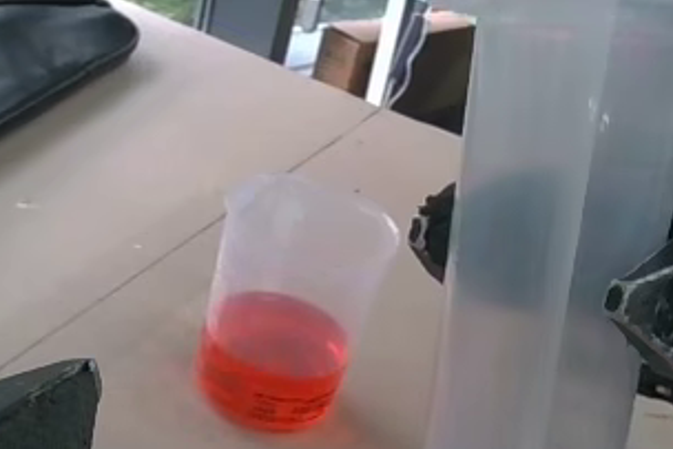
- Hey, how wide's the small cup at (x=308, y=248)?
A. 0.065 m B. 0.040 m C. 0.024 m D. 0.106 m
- A. 0.065 m
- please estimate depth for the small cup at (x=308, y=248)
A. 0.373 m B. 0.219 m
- A. 0.373 m
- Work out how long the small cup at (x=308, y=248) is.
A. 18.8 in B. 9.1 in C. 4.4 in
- C. 4.4 in
